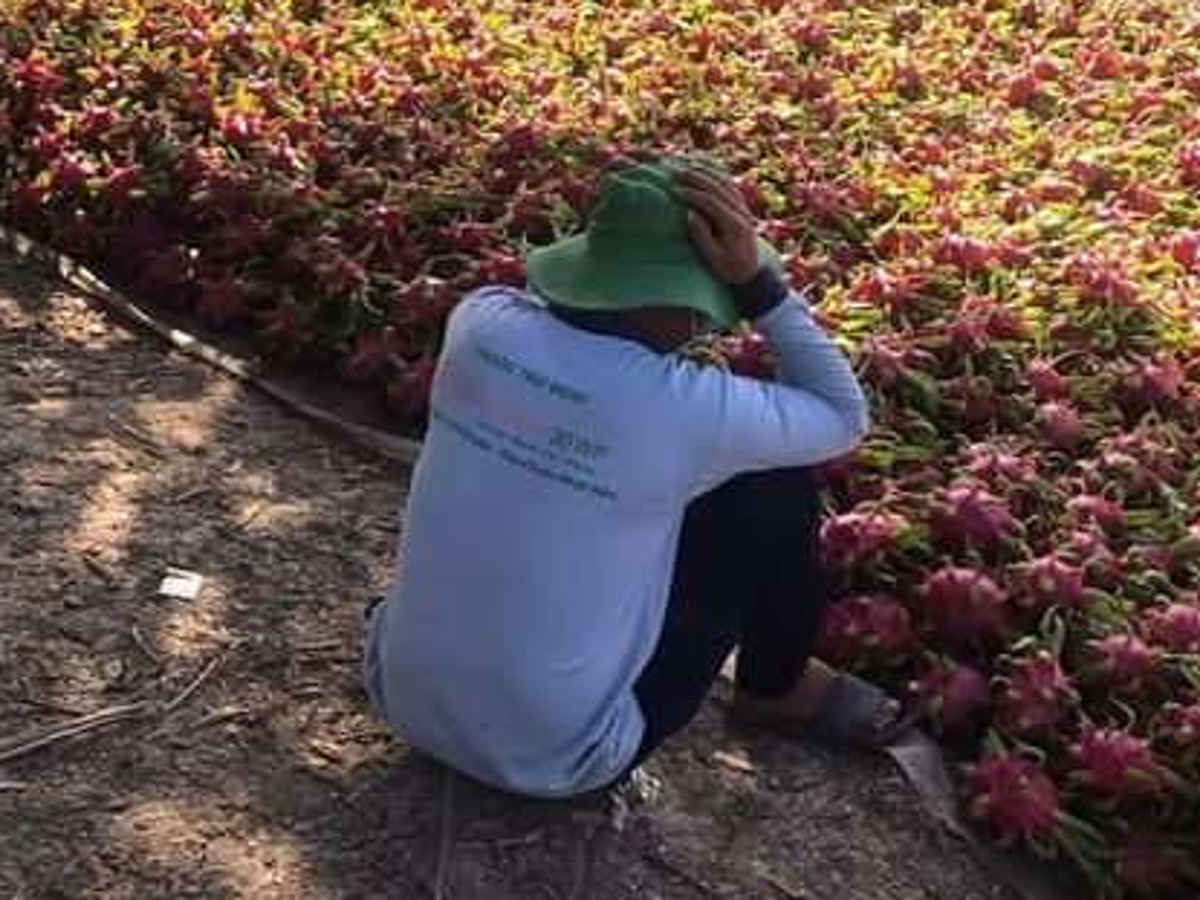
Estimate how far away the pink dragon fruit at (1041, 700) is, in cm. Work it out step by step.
Edges: (1031, 651), (1031, 739)
True size ≈ 15.1 cm
Apparent size = 739 − 651 = 88 px
Focal length ≈ 1650 px
Distance from the camera = focal length × true size / apparent size = 1650 × 15.1 / 88 = 283.1 cm
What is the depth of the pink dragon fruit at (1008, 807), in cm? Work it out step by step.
Edges: (1014, 753), (1014, 848)
True size ≈ 15.4 cm
Apparent size = 848 − 753 = 95 px
Distance from the camera = focal length × true size / apparent size = 1650 × 15.4 / 95 = 267.5 cm
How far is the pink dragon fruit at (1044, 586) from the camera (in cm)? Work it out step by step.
Edges: (1010, 582), (1086, 583)
True size ≈ 14.1 cm
Apparent size = √((1086 − 1010)² + (583 − 582)²) = 76 px
Distance from the camera = focal length × true size / apparent size = 1650 × 14.1 / 76 = 306.1 cm
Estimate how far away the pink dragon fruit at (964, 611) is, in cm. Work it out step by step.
Edges: (921, 606), (1007, 606)
True size ≈ 15.6 cm
Apparent size = 1007 − 921 = 86 px
Distance from the camera = focal length × true size / apparent size = 1650 × 15.6 / 86 = 299.3 cm
